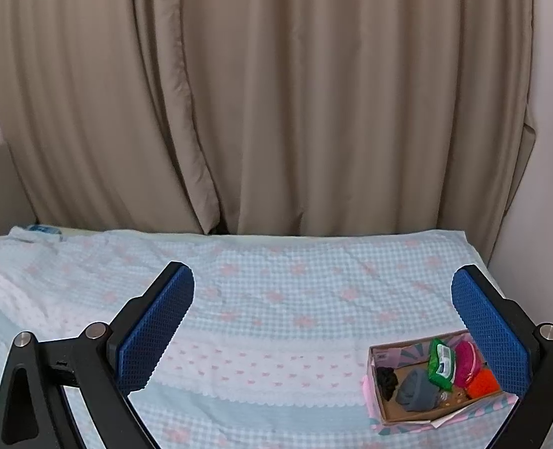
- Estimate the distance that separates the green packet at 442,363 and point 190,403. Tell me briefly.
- ~528 mm
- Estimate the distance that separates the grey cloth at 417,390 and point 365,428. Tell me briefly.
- ~130 mm
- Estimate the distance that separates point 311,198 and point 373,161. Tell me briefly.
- ~244 mm
